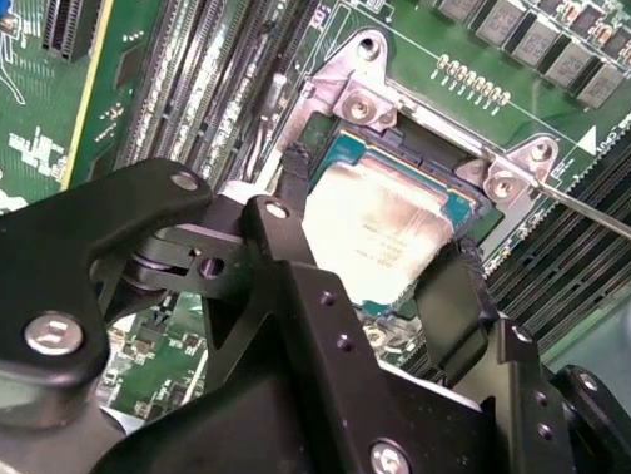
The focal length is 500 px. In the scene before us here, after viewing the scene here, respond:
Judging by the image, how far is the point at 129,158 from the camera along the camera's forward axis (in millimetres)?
146

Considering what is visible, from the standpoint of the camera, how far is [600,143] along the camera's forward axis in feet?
0.44

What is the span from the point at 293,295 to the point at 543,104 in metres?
0.09

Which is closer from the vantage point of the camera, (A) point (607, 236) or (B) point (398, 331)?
(A) point (607, 236)

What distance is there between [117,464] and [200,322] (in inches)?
5.26

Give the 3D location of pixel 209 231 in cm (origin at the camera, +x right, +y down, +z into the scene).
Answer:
(-2.2, -0.1, 10.4)

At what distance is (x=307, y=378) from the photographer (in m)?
0.07

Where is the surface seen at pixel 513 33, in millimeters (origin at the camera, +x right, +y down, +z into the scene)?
(46, -47, 115)

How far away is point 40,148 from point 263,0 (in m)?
0.08

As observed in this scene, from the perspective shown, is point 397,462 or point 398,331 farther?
point 398,331

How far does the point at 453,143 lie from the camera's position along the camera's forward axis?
0.455 ft

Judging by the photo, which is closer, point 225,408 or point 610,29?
point 225,408

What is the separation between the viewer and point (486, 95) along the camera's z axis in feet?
0.43

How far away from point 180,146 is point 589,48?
0.357 feet

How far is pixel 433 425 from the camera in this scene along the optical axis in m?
0.08

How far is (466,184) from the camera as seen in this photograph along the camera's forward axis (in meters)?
0.14

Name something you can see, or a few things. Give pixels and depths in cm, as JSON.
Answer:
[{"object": "cpu", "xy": [377, 225], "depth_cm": 14.6}]

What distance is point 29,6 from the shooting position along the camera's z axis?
12.8cm
